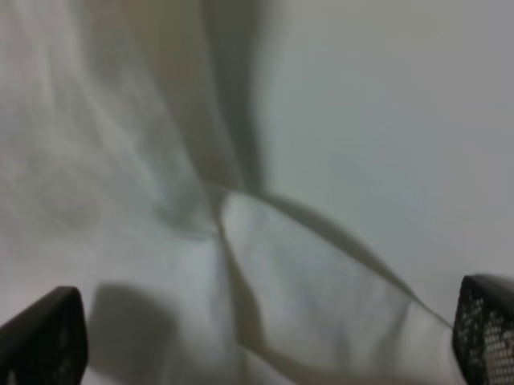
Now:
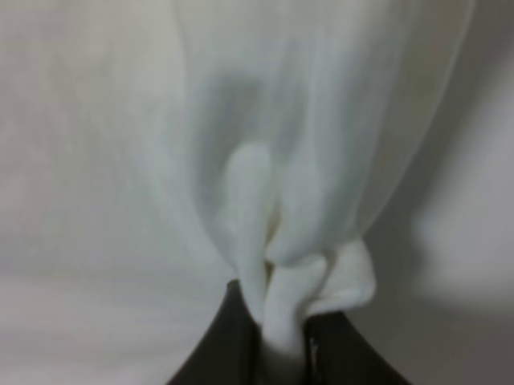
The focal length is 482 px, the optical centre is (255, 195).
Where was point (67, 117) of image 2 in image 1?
out of view
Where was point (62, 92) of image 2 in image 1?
out of view
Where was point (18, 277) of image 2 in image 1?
out of view
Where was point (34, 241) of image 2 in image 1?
out of view
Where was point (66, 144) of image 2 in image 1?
out of view
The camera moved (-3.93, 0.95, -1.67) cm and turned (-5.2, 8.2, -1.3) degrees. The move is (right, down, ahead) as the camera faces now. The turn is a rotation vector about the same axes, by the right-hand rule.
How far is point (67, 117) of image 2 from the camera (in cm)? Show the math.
In image 1: out of view, so can't triangulate
Estimated depth ≈ 13.4 cm
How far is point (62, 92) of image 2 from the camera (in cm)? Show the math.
In image 1: out of view, so can't triangulate
Estimated depth ≈ 13.2 cm
